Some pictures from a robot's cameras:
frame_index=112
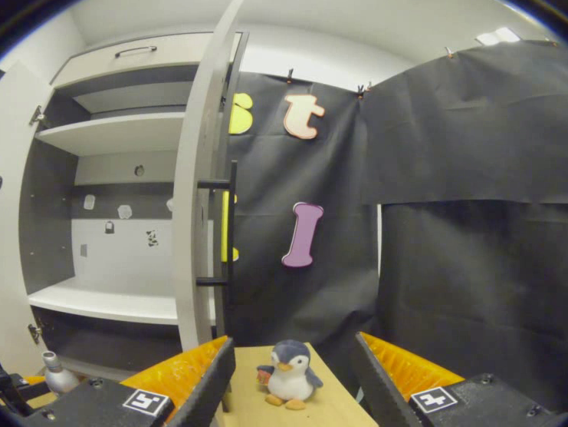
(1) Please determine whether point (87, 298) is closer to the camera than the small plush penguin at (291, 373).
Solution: Yes.
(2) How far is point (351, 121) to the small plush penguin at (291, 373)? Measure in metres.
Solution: 1.141 m.
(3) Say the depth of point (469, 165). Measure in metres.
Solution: 0.553 m.
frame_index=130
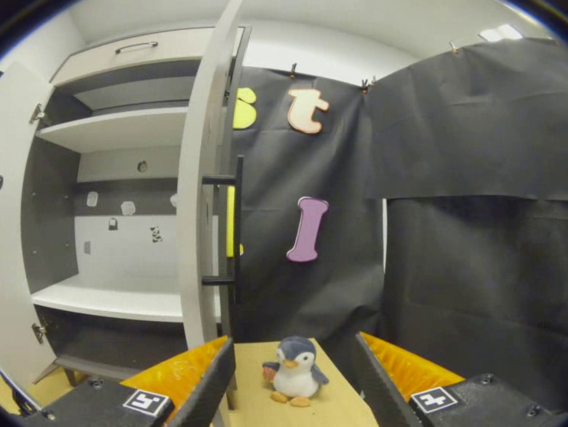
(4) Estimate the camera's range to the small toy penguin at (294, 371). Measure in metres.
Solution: 0.532 m.
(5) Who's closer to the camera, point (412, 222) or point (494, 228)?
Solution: Point (494, 228).
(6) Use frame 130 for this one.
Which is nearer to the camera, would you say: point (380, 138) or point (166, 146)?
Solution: Point (166, 146).
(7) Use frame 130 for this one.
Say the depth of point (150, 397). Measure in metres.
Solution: 0.056 m.
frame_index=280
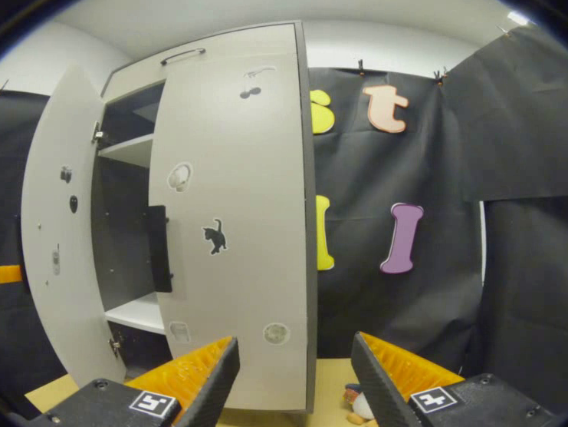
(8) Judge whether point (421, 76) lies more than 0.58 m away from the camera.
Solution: Yes.
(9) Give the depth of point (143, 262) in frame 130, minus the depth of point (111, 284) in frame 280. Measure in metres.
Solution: 0.106 m.
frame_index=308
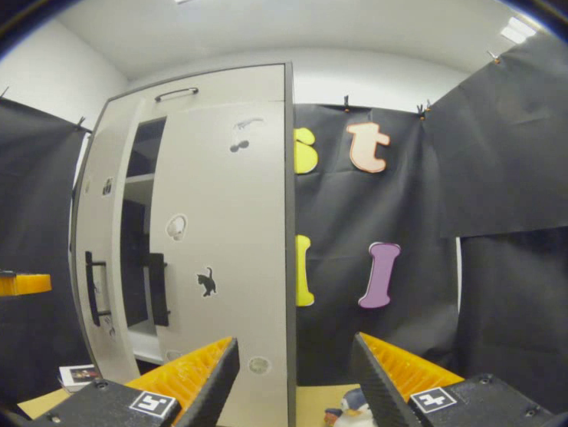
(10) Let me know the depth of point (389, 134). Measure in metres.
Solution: 0.959 m.
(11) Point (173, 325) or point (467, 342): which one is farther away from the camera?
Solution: Point (467, 342).
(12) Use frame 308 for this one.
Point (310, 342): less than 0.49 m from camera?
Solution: No.
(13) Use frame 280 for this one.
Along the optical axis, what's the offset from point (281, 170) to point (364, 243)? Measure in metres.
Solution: 0.475 m.
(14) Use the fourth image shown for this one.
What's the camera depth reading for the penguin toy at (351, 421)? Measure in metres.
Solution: 0.402 m.
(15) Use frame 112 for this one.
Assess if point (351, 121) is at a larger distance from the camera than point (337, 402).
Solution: Yes.
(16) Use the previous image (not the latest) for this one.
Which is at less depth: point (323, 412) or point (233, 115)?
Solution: Point (233, 115).
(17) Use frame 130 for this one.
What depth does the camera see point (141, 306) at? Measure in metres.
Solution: 0.435 m.
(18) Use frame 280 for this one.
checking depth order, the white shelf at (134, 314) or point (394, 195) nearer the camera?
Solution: The white shelf at (134, 314).
